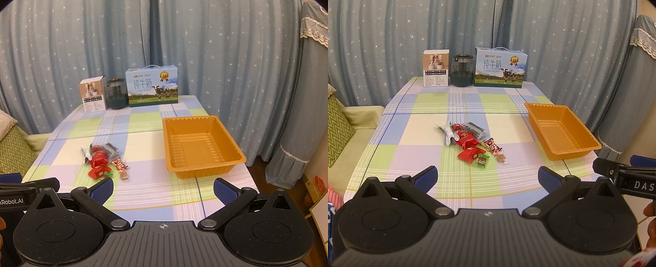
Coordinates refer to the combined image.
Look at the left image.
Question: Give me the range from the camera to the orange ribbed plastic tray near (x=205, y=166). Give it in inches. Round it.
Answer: 14

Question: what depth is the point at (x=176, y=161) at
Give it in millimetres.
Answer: 481

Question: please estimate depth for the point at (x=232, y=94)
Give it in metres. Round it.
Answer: 1.12

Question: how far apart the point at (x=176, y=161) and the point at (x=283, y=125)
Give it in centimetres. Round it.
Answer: 133

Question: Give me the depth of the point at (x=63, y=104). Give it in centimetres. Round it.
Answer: 101

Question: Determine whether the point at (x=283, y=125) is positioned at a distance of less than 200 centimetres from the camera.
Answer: Yes.

